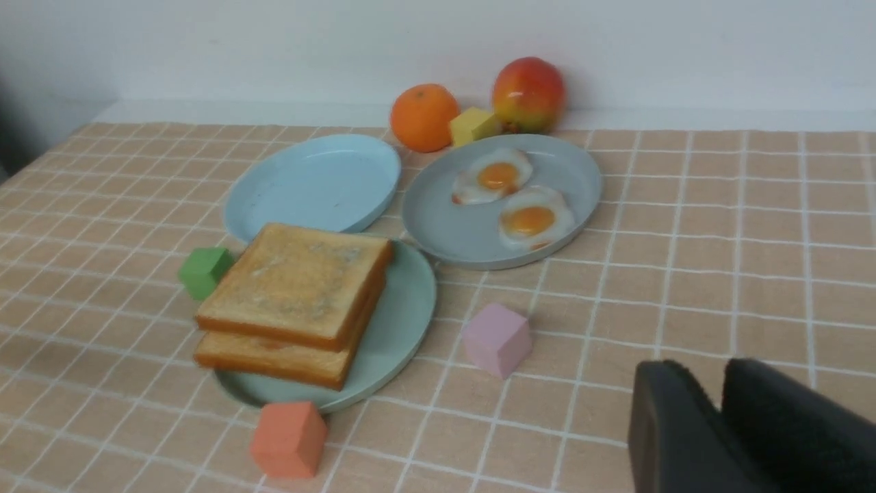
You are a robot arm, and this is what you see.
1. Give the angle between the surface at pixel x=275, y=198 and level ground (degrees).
2
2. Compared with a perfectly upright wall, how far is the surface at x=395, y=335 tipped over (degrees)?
86
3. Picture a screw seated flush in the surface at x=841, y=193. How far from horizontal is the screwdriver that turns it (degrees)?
90
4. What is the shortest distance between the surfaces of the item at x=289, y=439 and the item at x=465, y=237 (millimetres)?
167
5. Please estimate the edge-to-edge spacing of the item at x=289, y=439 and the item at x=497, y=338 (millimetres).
109
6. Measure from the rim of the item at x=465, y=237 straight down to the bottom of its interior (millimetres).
17
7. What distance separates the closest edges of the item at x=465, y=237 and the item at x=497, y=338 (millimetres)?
64
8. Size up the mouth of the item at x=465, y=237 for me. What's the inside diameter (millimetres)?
172
